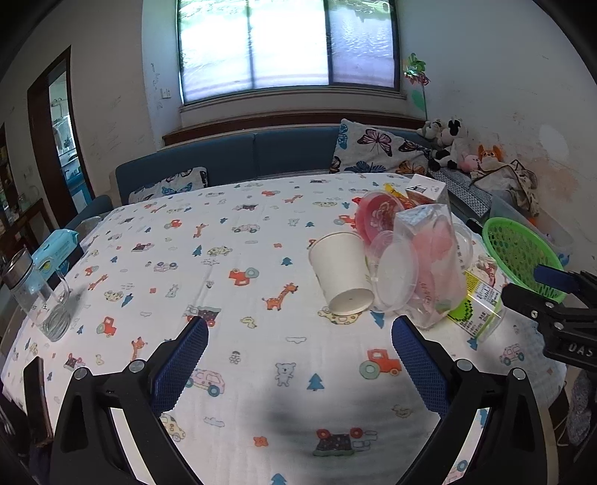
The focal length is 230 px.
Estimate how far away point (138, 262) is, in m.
0.368
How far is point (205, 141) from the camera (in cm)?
122.2
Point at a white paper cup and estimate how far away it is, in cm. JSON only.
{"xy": [336, 258], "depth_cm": 26.1}
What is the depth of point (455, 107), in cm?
102.3
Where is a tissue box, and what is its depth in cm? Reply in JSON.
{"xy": [424, 189], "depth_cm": 32.6}
